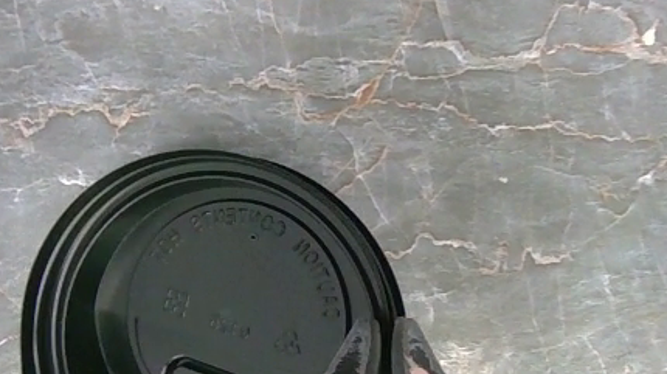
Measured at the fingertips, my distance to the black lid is 58 millimetres.
